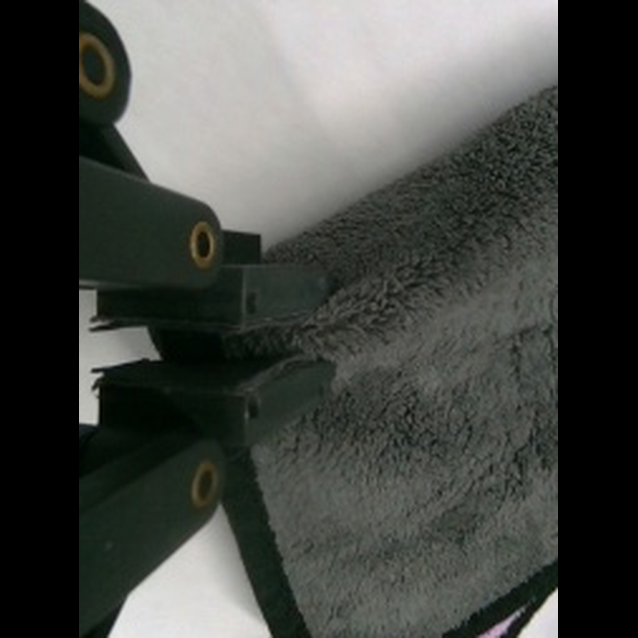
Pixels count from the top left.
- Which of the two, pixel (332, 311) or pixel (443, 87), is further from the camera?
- pixel (443, 87)
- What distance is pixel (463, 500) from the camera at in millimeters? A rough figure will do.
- ~140 mm
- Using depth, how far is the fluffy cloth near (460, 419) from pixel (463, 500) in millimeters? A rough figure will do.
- ~23 mm
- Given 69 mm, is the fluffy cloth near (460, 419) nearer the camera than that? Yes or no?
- no
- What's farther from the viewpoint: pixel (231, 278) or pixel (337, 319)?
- pixel (337, 319)
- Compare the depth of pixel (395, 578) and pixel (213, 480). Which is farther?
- pixel (395, 578)
